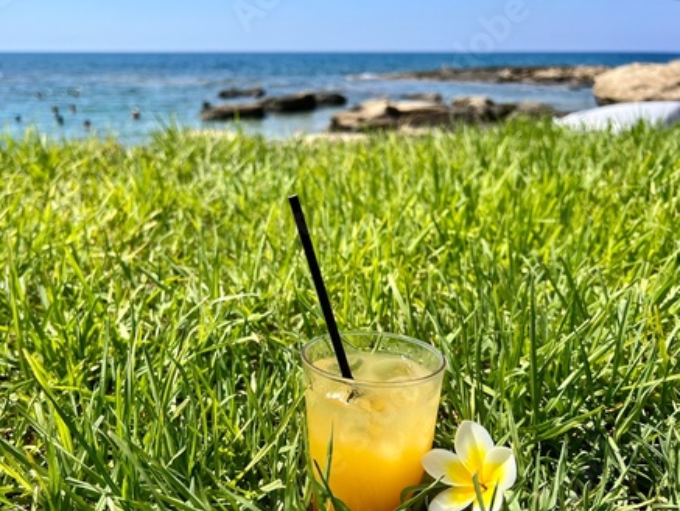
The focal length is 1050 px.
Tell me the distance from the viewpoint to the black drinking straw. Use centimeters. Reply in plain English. About 63 cm.
